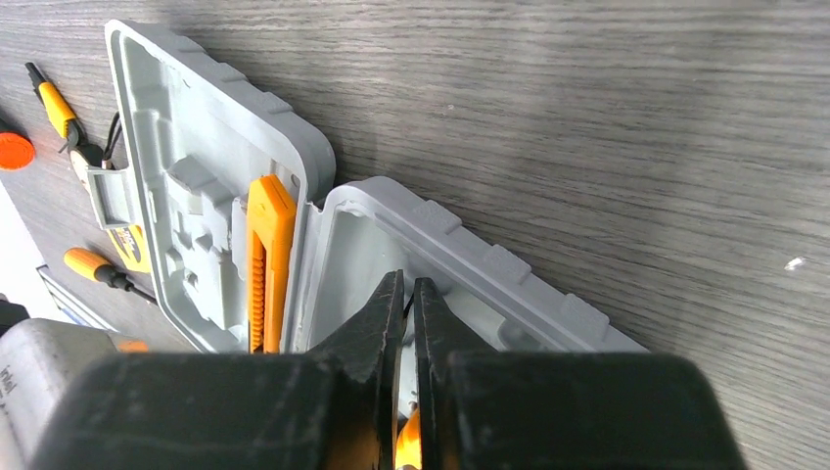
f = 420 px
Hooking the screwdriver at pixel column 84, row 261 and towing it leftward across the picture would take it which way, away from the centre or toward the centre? Away from the centre.
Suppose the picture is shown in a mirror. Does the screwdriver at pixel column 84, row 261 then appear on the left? No.
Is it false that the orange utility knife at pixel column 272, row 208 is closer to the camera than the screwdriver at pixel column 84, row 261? No.
